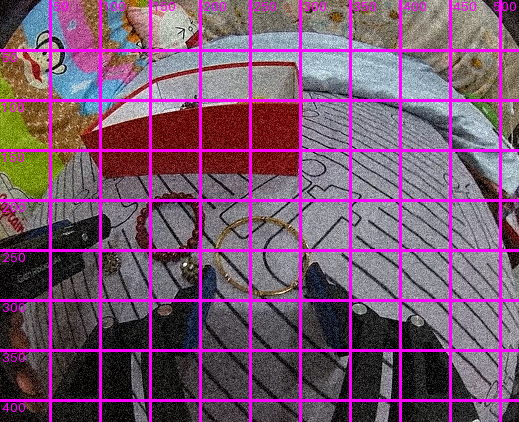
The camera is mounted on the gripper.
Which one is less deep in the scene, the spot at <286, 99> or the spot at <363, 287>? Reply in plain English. I'd say the spot at <363, 287>.
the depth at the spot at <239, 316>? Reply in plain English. Its depth is about 4.3 inches.
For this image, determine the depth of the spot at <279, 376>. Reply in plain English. Approximately 3.4 inches.
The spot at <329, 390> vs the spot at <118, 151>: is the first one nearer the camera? Yes.
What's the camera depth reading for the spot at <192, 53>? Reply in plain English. Looks like 23.1 inches.
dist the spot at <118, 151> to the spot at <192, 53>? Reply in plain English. Estimated: 27.2 inches.
